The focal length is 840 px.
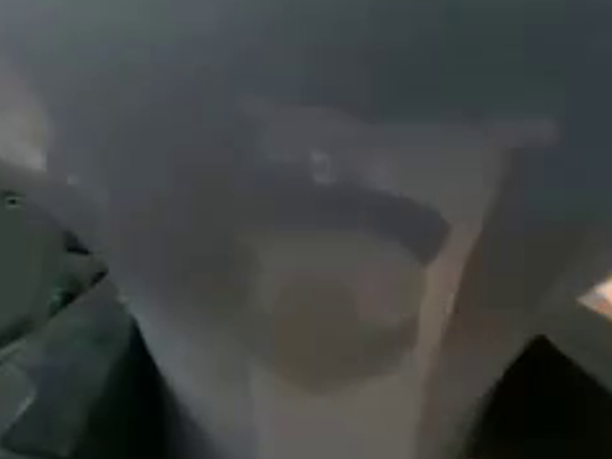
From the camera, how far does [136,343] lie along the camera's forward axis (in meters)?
0.08

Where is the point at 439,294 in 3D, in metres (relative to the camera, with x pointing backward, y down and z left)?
(-0.064, 0.005, -0.010)

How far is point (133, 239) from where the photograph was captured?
6.3 cm

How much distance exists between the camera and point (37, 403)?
0.216 ft

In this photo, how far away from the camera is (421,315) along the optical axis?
6.6cm

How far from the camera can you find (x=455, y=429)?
0.08m

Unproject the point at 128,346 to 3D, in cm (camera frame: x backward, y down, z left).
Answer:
(-7.8, 1.1, 1.7)

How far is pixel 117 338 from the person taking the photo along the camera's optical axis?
7.8 centimetres

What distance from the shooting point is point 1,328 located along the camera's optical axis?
17.9 centimetres

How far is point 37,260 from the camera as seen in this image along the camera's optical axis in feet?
0.63

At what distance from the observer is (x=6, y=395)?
0.07 metres
